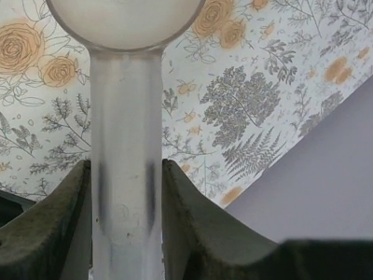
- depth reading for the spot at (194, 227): 8.6 centimetres.
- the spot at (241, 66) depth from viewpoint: 42.7 centimetres.
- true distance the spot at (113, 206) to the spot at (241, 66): 32.4 centimetres.
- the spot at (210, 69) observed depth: 39.7 centimetres.
